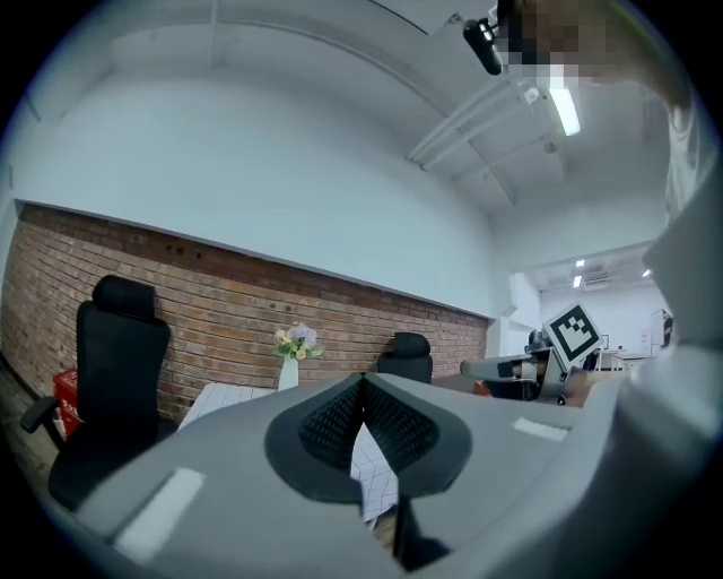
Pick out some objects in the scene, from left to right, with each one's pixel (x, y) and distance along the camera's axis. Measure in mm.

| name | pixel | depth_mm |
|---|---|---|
| white vase | [288, 378] | 704 |
| flower bouquet | [297, 343] | 710 |
| black office chair | [410, 359] | 1100 |

